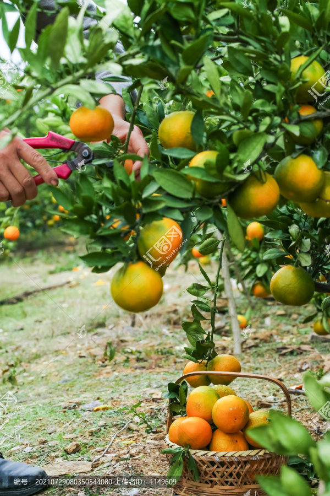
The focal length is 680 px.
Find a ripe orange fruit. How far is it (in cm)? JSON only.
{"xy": [136, 287], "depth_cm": 88.0}
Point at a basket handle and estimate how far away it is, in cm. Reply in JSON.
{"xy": [244, 376], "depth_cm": 120.5}
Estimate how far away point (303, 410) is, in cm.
155.3
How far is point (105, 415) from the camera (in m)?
1.629
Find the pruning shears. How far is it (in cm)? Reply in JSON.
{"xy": [64, 146], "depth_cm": 122.7}
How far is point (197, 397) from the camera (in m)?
1.200
